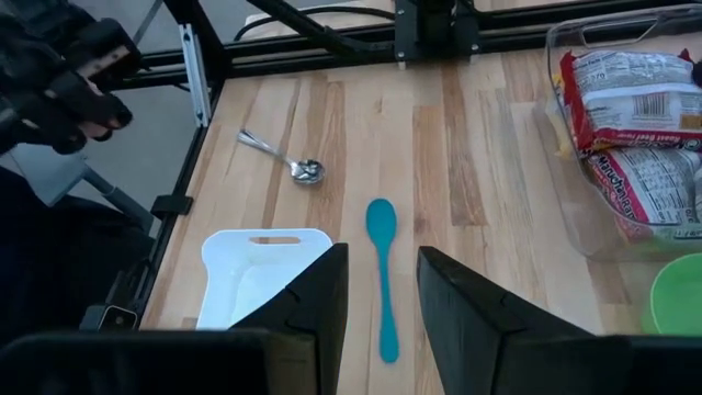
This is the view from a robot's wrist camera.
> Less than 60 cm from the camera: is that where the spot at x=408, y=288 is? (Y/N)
Y.
